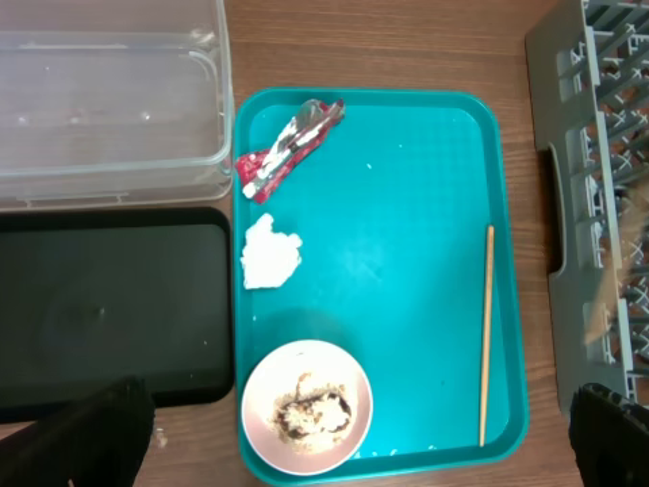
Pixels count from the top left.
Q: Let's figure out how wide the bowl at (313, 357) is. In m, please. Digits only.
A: 0.120
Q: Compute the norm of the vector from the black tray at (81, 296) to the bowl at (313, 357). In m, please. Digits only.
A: 0.237
